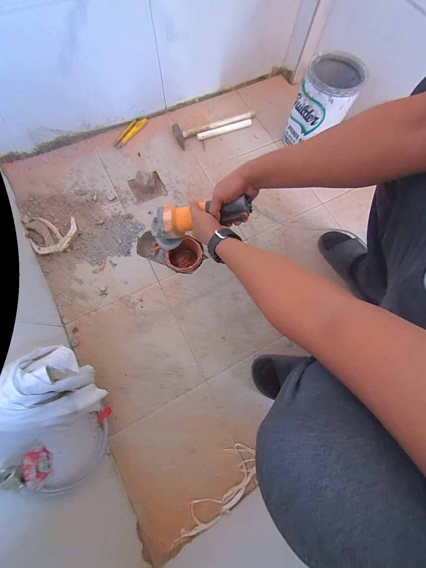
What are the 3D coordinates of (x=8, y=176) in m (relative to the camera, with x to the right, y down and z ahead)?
(-0.697, -0.364, 0.695)

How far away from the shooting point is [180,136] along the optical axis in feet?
2.404

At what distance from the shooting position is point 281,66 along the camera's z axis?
0.837 m

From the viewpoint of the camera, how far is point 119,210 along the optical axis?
0.663 meters

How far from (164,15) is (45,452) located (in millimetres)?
1083

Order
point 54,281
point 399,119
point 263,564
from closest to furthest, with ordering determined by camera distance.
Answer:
point 399,119 → point 263,564 → point 54,281

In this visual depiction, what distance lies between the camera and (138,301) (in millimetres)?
572

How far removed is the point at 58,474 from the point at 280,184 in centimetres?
61.9

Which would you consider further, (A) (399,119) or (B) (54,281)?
(B) (54,281)

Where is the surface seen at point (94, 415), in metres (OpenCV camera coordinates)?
(-0.275, 0.305, 0.475)

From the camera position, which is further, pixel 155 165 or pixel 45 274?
pixel 155 165

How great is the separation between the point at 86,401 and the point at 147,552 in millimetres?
357

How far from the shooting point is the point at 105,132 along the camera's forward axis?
77.0 centimetres

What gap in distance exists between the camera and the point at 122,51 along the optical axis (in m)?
0.647

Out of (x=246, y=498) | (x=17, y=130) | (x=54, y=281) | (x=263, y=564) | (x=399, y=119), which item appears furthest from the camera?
(x=17, y=130)

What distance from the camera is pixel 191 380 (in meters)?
0.521

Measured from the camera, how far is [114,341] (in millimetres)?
536

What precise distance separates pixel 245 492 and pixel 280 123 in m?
1.241

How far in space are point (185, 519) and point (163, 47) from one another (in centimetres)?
131.6

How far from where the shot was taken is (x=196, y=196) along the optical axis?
2.250 feet

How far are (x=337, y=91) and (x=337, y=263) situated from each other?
0.466m

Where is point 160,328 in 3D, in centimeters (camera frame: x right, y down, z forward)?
(-14.0, 11.9, 55.0)
